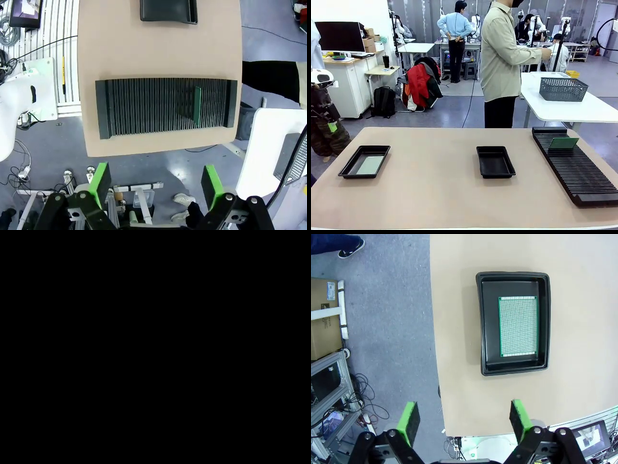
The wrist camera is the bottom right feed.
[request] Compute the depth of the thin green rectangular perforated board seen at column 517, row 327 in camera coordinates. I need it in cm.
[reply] 32.9 cm.
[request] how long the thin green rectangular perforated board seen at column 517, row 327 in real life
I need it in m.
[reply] 0.120 m.
